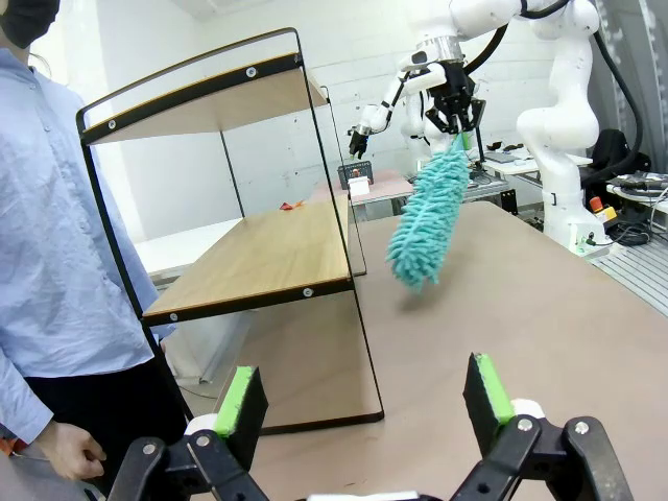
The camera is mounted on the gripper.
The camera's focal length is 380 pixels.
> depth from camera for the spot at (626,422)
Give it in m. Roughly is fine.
Approximately 0.25 m.
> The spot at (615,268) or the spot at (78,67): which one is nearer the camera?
The spot at (615,268).
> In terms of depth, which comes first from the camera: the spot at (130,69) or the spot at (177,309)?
The spot at (177,309).
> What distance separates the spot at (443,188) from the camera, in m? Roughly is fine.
Approximately 0.60 m.
